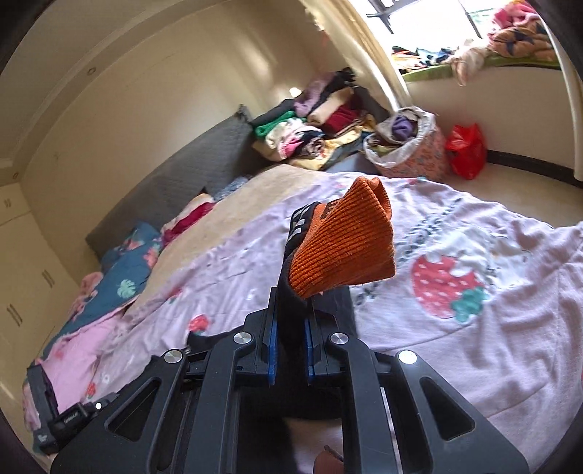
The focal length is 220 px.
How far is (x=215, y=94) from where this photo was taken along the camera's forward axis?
1.856 m

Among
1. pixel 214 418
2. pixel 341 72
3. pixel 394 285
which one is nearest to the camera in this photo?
pixel 214 418

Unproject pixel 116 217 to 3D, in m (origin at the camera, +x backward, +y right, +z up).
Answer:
(-1.756, -1.743, 0.217)

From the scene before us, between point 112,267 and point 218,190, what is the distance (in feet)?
3.865

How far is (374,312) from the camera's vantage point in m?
0.245

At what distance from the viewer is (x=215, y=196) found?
1872 mm

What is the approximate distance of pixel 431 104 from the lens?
1.112 m

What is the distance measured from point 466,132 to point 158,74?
278.3 centimetres

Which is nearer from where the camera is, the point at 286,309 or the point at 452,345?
the point at 286,309

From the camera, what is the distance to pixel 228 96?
1.904 meters

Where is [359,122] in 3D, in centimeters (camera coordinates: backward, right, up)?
(-148.8, 53.7, 89.2)

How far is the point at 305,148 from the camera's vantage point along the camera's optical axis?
1.466 metres

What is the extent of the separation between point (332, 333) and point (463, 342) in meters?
0.184

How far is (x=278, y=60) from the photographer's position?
6.199 ft

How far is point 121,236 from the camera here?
5.827ft

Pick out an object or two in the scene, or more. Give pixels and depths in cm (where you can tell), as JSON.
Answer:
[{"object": "pink bedspread", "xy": [473, 328]}, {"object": "grey headboard", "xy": [175, 186], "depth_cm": 184.3}, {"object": "red plastic bag", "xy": [468, 147], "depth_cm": 91.5}, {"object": "fabric basket", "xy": [407, 145], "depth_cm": 109.5}]

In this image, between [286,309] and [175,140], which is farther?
[175,140]
